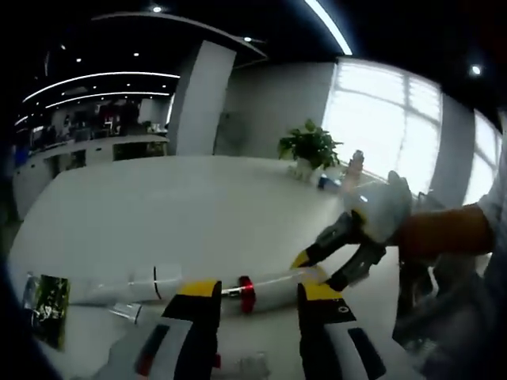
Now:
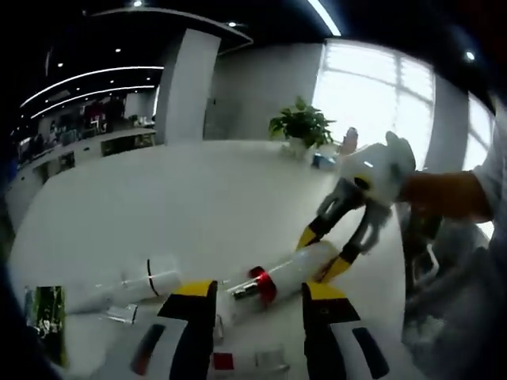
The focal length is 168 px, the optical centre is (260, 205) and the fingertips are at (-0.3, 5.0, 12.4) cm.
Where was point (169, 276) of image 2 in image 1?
[173, 283]
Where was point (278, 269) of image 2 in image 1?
[264, 284]
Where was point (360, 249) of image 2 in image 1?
[350, 280]
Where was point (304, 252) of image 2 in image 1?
[296, 272]
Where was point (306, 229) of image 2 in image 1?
[302, 252]
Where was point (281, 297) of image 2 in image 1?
[265, 308]
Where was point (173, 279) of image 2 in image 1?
[177, 285]
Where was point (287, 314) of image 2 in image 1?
[270, 325]
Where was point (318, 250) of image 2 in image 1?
[308, 273]
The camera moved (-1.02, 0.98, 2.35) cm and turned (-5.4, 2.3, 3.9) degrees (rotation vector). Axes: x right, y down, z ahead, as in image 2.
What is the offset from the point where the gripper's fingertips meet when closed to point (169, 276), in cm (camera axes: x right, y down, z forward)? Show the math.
In image 1: (173, 283)
Lens distortion: too large to triangulate
Depth: about 14.7 cm
Right of the camera: about -9.6 cm
Down from the camera: about 7.5 cm
Offset = (right, down, depth) - fingertips = (-9.6, 7.5, 14.7) - (-0.3, 5.0, 12.4) = (-9.3, 2.5, 2.3) cm
Between the fingers? no
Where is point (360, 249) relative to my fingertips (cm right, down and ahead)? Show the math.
In image 1: (350, 280)
Lens distortion: too large to triangulate
Depth: about 17.3 cm
Right of the camera: about 12.2 cm
Down from the camera: about 5.3 cm
Offset = (right, down, depth) - fingertips = (12.2, 5.3, 17.3) - (-0.3, 5.0, 12.4) = (12.5, 0.3, 4.9) cm
Between the fingers? no
